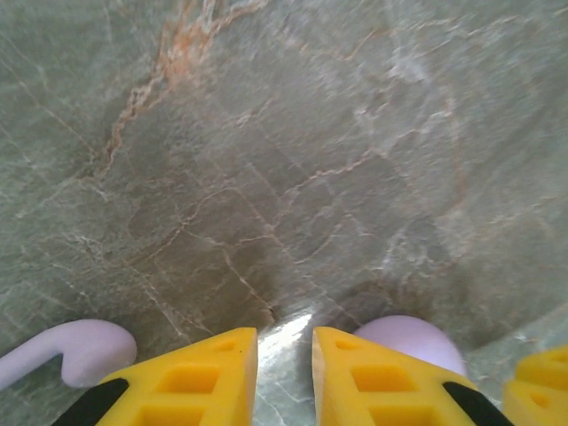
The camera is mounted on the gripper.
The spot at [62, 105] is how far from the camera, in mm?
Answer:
Measured from the camera, the spot at [62, 105] is 76mm away.
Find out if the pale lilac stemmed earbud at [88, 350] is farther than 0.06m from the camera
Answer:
yes
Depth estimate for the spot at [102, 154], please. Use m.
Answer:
The range from the camera to the spot at [102, 154] is 0.081m.
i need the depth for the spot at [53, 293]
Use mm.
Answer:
The spot at [53, 293] lies at roughly 81mm from the camera.
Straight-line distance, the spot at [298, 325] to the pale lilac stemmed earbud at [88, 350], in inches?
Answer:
The vector from the spot at [298, 325] to the pale lilac stemmed earbud at [88, 350] has a length of 2.2in.
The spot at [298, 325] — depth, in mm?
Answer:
The depth of the spot at [298, 325] is 107mm.
